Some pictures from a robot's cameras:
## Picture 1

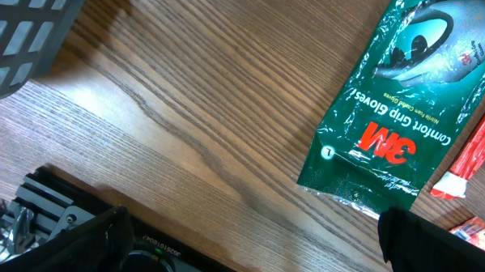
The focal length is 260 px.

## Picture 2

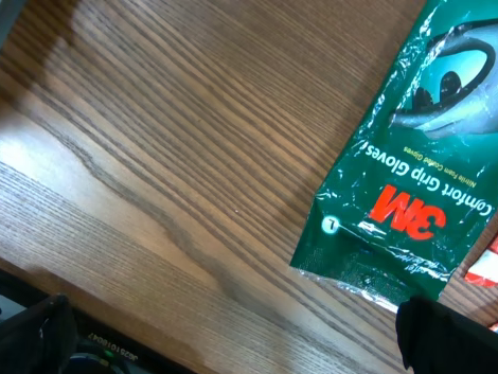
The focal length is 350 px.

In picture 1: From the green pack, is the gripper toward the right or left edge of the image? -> left
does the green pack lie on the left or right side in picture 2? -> right
